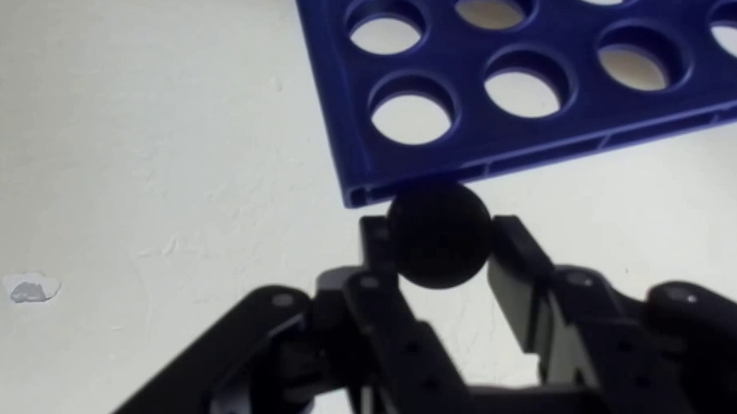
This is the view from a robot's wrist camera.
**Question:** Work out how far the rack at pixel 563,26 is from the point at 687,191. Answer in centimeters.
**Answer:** 59.9 cm

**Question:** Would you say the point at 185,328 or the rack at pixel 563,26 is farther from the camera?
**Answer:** the point at 185,328

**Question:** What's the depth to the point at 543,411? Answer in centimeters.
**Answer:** 9.4 cm

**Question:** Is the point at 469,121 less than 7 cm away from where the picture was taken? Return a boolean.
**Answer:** false

